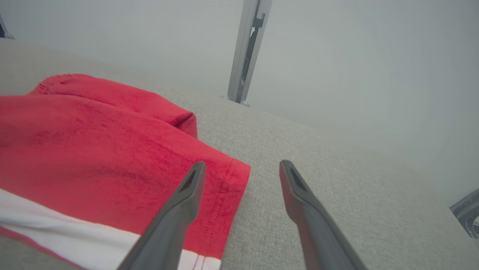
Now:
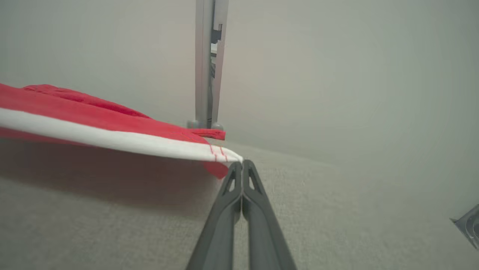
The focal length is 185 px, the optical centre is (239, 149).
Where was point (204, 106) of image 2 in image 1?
[236, 84]
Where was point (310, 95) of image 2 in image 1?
[329, 83]
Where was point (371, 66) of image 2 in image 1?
[385, 63]
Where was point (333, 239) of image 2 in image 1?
[344, 170]
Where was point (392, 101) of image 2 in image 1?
[398, 95]
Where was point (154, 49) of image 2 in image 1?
[202, 29]
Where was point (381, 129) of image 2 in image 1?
[385, 118]
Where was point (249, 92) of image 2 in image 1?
[278, 75]
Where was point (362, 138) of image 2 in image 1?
[368, 125]
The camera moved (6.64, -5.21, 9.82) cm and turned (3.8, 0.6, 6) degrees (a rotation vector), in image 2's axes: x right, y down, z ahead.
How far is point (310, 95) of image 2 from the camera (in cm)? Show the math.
Match in image 1: (329, 83)
Lens distortion: small
Corrected for the turn = (329, 83) rotated by (-3.8, -0.6, -6) degrees = (318, 88)
Shift in x = 318 - 310 = 8 px, too small to triangulate
Estimated depth ≈ 46.7 cm
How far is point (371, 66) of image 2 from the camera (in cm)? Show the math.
Match in image 1: (385, 63)
Lens distortion: small
Corrected for the turn = (385, 63) rotated by (-3.8, -0.6, -6) degrees = (369, 64)
Shift in x = 369 - 371 = -2 px, too small to triangulate
Estimated depth ≈ 40.8 cm
